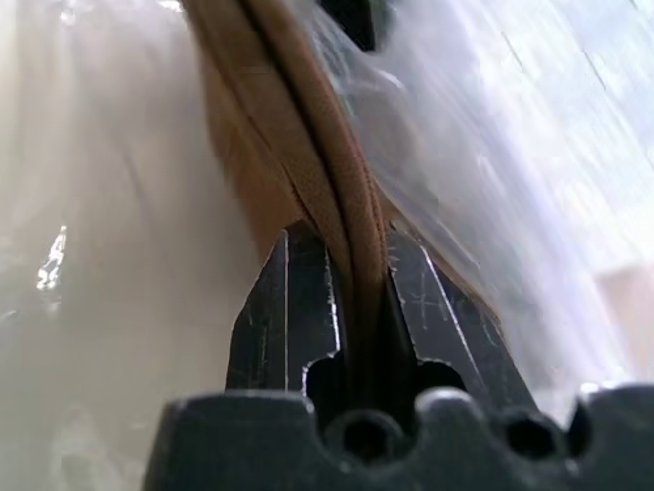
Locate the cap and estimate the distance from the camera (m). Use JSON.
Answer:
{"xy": [287, 76], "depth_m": 0.083}

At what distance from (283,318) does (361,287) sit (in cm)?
1.6

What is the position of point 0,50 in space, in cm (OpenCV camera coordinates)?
(-11.0, -6.6, 16.5)

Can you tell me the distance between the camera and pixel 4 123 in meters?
0.16

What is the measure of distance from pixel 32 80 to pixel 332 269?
150 mm

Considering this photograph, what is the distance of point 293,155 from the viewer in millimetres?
81

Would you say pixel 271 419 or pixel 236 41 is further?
pixel 236 41

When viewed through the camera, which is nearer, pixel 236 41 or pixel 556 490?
pixel 556 490

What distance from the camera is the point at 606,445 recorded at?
61 millimetres

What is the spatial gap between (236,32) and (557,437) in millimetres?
77

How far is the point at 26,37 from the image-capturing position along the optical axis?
170mm

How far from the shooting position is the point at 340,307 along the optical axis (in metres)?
0.07

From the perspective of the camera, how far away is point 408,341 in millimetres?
66

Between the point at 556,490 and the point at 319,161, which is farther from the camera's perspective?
the point at 319,161

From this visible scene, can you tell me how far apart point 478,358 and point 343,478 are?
23mm

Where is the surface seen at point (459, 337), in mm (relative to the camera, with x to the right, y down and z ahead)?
(17, 12, 68)

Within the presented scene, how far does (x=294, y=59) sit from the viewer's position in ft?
0.27

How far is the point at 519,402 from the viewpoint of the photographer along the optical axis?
66 millimetres
